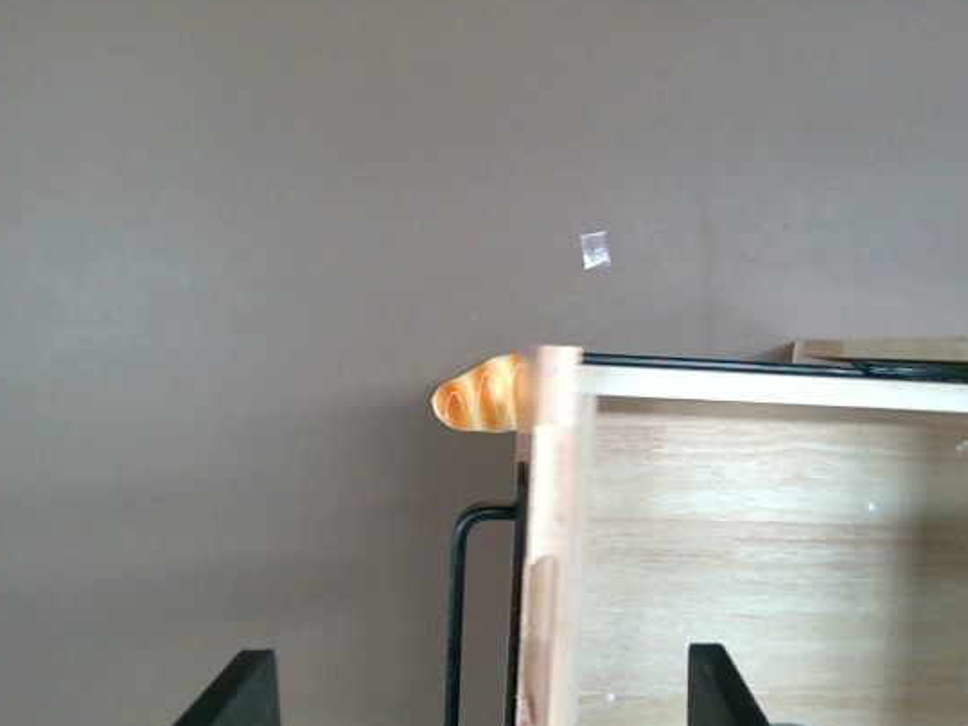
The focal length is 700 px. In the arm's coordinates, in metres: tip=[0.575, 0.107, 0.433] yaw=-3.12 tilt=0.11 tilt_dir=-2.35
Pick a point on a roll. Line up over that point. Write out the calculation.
Roll: pixel (480, 394)
Going straight down, the gripper lands at: (473, 422)
Offset right in the picture ≈ 0.005 m
Offset up in the picture ≈ 0.023 m
Picture right, in the arm's axes = (cos(yaw), sin(yaw)) = (cos(-3.12), sin(-3.12)) = (-1.000, -0.022)
Picture up, in the arm's axes = (-sin(yaw), cos(yaw)) = (0.022, -1.000)
Move = offset right × picture right + offset up × picture up = 0.005 × (-1.000, -0.022) + 0.023 × (0.022, -1.000) = (-0.004, -0.023) m
New position = tip + move = (0.575, 0.107) + (-0.004, -0.023) = (0.571, 0.084) m
Distance to move = √((-0.004)² + (-0.023)²) = 0.023 m
Lined up before the move (within 0.02 m)? 0.023 ≥ 0.02, so no
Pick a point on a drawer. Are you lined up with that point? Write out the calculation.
Drawer: pixel (776, 574)
Going straight down, the gripper lands at: (473, 422)
Offset right in the picture ≈ 0.172 m
Offset up in the picture ≈ -0.072 m
Picture right, in the arm's axes = (cos(yaw), sin(yaw)) = (cos(-3.12), sin(-3.12)) = (-1.000, -0.022)
Picture up, in the arm's axes = (-sin(yaw), cos(yaw)) = (0.022, -1.000)
Move = offset right × picture right + offset up × picture up = 0.172 × (-1.000, -0.022) + (-0.072) × (0.022, -1.000) = (-0.174, 0.068) m
New position = tip + move = (0.575, 0.107) + (-0.174, 0.068) = (0.401, 0.175) m
Distance to move = √((-0.174)² + 0.068²) = 0.187 m
Lined up (within 0.02 m)? 0.187 ≥ 0.02, so no
